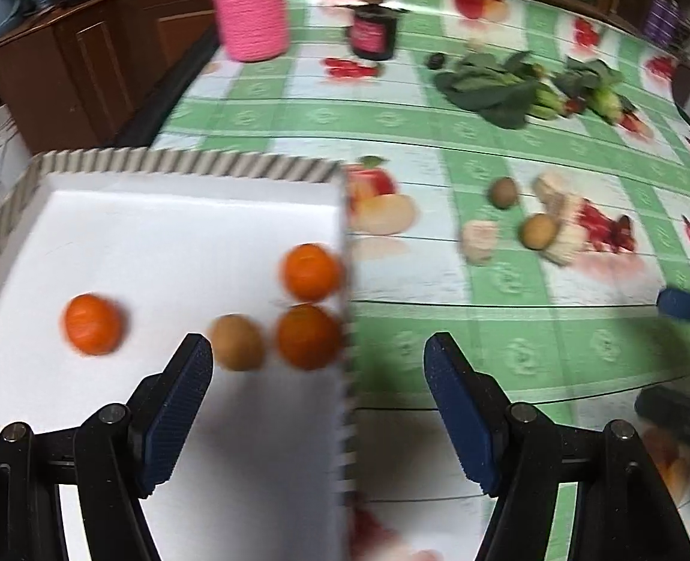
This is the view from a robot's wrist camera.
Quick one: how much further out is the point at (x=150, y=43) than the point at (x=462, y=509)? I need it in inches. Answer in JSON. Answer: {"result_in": 32}
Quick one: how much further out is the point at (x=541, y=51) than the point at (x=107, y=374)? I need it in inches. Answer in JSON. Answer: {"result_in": 10}
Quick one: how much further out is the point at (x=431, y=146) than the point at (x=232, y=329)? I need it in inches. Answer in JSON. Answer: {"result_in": 5}
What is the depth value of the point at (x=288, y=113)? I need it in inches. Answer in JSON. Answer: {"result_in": 12}
